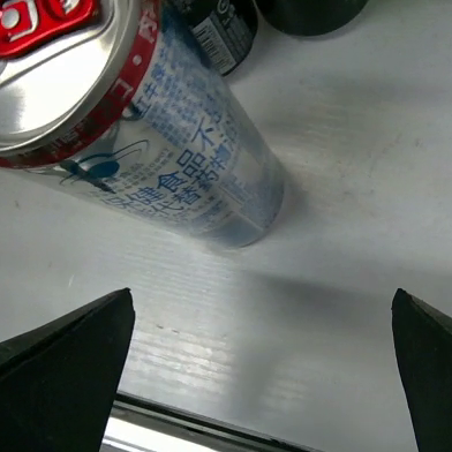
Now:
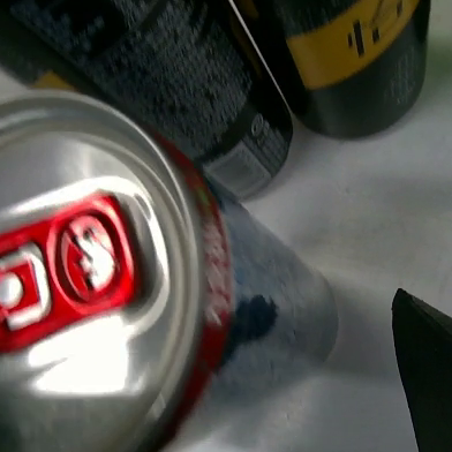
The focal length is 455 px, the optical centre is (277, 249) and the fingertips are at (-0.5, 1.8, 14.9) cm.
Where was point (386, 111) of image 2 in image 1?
[337, 7]
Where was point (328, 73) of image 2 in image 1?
out of view
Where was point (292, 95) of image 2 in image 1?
out of view
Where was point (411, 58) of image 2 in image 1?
out of view
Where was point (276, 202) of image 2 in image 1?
[241, 88]
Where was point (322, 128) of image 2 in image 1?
[283, 24]
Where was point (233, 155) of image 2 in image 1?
[201, 28]
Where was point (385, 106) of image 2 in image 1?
out of view
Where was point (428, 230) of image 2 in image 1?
[366, 117]
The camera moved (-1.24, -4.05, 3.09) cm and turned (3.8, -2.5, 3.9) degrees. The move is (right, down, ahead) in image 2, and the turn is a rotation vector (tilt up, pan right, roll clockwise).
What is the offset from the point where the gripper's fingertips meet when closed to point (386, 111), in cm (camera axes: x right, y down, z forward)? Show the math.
In image 1: (337, 7)
Lens distortion: small
Corrected for the turn = (337, 7) rotated by (-3.8, 2.5, -3.9) degrees = (340, 39)
Parallax in y = 39 - 111 = -72 px
Pixels from centre = 39 - 249 = -210 px
Depth = (focal length × move down - pixels from centre × move ahead) / parallax = (455 × (-4.05) - (-210) × 3.09) / (-72) = (-1842.75 - (-648.9)) / (-72) = -1193.85 / (-72) = 16.6 cm
Right of the camera = (x - centre x) × depth / focal length = (386 - 277) × 16.6 / 455 = 4.0 cm
Down from the camera = (y - centre y) × depth / focal length = (111 - 249) × 16.6 / 455 = -5.0 cm
Offset = (right, down, depth) - fingertips = (4.0, -5.0, 16.6) - (-0.5, 1.8, 14.9) = (4.5, -6.8, 1.7) cm
Between the fingers? no
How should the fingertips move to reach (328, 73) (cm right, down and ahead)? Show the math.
In image 1: out of view, so can't triangulate
Depth ≈ 12.9 cm
Right of the camera = (x - centre x) × depth / focal length = (328 - 277) × 12.9 / 455 = 1.4 cm
Down from the camera = (y - centre y) × depth / focal length = (73 - 249) × 12.9 / 455 = -5.0 cm
Offset = (right, down, depth) - fingertips = (1.4, -5.0, 12.9) - (-0.5, 1.8, 14.9) = (1.9, -6.8, -2.0) cm
Between the fingers? no
